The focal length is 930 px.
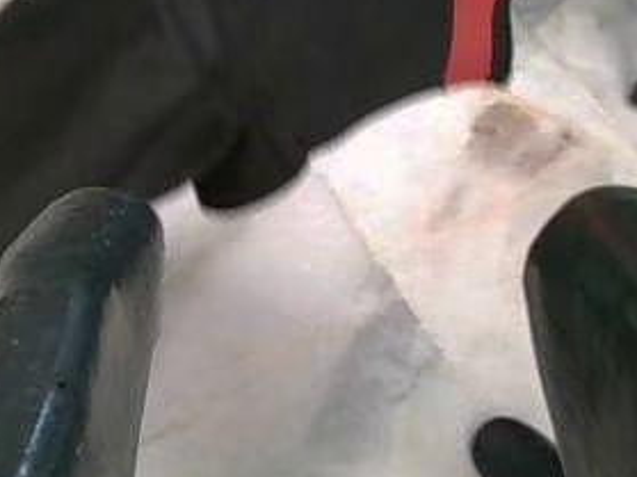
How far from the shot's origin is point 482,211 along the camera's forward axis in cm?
92.8

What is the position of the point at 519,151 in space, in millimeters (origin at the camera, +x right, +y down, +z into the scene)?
(205, -90, 956)

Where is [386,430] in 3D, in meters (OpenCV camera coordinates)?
(0.060, 0.170, 0.831)

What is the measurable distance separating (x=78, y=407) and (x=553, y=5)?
1.071 meters

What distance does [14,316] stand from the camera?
0.228ft

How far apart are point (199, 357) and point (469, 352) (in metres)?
0.249

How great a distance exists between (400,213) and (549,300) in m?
0.826

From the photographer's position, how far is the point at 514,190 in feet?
3.081

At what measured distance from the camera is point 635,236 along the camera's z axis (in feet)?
0.281

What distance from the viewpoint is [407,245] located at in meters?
0.909

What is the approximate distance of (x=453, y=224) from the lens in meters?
0.920

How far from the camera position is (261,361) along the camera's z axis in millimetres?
851

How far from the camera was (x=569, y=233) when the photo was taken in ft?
0.312

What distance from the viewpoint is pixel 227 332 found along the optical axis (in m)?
0.860

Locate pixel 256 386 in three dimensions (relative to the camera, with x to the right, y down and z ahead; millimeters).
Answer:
(-57, 134, 841)
